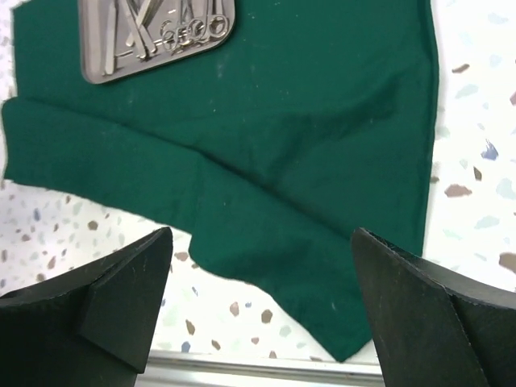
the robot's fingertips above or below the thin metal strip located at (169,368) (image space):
above
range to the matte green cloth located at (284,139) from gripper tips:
20.8 cm
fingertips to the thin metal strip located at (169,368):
32.6 cm
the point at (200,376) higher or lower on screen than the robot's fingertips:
lower
